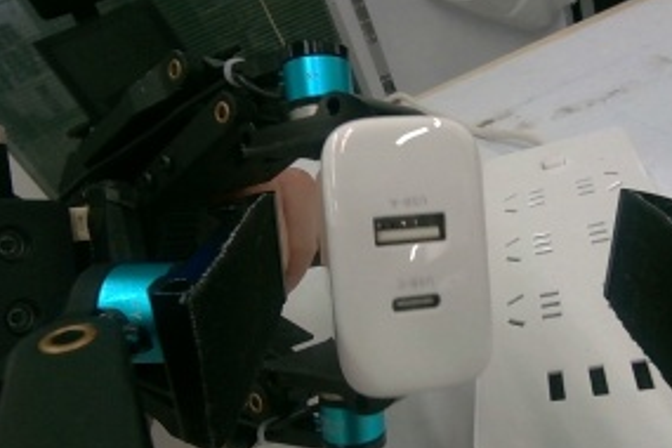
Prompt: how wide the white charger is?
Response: 28 millimetres

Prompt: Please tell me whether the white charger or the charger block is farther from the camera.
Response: the charger block

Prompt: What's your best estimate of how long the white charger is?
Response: 47 millimetres

